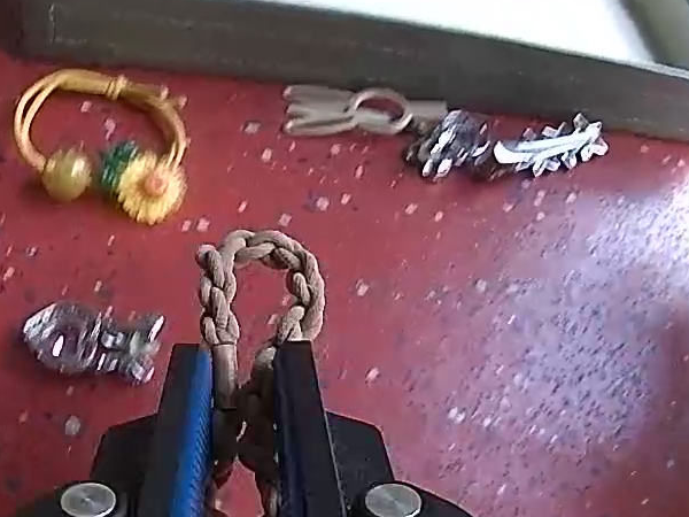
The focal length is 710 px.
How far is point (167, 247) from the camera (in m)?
0.196
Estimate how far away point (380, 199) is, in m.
0.219
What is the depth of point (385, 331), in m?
0.190
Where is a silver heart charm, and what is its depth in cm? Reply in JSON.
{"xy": [90, 341], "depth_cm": 17.1}
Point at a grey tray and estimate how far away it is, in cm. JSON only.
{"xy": [351, 45], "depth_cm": 23.0}
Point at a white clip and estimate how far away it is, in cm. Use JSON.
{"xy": [347, 112], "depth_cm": 23.5}
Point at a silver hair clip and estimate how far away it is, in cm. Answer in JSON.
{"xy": [506, 146], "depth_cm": 23.0}
